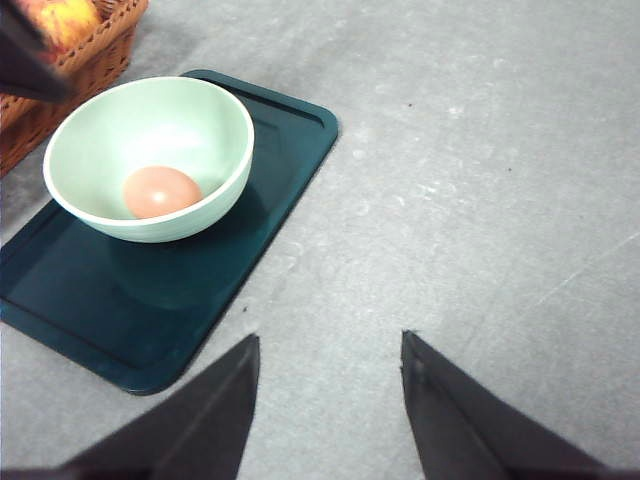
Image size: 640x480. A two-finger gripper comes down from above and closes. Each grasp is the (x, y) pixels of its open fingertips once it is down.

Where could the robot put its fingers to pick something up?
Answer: [[172, 170], [265, 136]]

